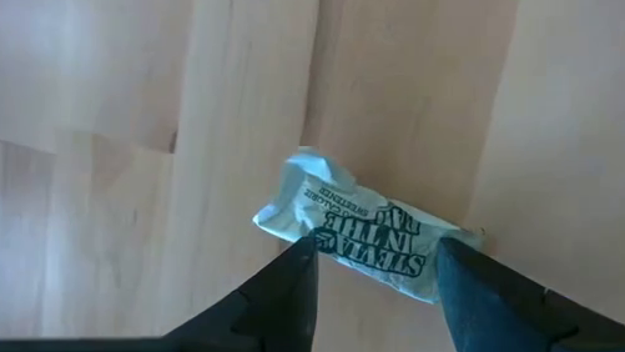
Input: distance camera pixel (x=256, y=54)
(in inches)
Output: 4.6 inches
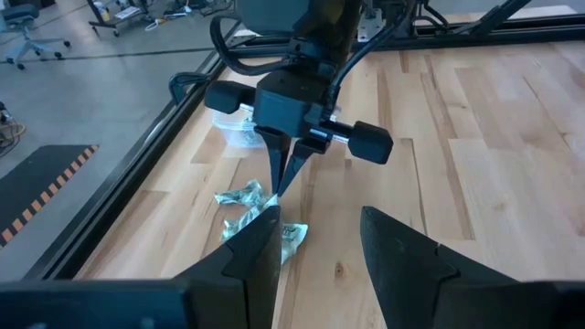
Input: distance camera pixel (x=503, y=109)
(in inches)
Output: 16.3 inches
